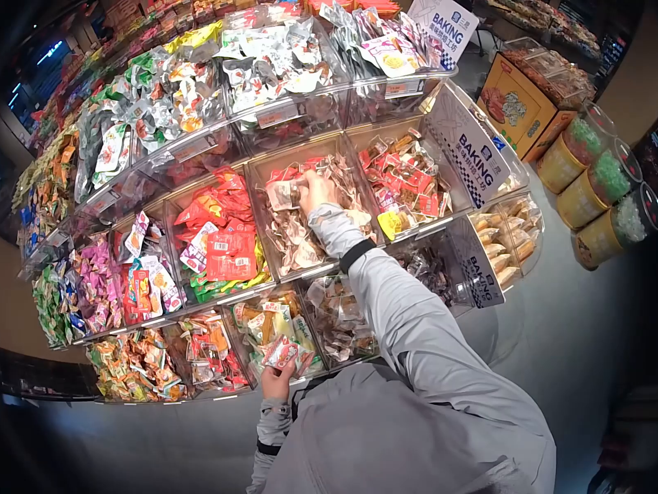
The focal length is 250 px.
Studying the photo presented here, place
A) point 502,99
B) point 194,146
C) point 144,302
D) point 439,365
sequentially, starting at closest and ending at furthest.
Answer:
1. point 439,365
2. point 194,146
3. point 144,302
4. point 502,99

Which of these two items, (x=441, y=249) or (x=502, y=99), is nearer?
(x=441, y=249)

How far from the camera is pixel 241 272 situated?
1.890ft

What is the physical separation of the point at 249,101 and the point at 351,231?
341 mm

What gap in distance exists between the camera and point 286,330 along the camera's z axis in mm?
767

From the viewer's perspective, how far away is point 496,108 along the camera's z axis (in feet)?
6.05

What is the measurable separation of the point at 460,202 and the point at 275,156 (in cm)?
50.4

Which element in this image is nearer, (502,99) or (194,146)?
(194,146)

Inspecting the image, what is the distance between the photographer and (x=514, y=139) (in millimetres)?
1746

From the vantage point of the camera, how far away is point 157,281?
54.3cm

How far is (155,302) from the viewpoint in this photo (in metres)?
0.54

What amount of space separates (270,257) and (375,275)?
0.28 metres

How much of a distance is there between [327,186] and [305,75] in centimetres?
20.8

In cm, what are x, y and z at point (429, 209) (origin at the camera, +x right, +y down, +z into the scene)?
(26.1, -9.6, 61.9)

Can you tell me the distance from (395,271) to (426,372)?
16.0 cm

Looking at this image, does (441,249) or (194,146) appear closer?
(194,146)

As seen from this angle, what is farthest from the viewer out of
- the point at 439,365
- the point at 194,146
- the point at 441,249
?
the point at 441,249

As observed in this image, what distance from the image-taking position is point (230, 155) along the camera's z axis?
0.57 m

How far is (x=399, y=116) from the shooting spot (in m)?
0.59

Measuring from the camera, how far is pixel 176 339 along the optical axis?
0.73 meters

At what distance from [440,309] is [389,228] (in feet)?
0.86

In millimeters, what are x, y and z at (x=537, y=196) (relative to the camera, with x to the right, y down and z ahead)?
(2032, -477, 1818)

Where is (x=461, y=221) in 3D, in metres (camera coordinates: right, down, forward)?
(0.363, -0.069, 0.626)
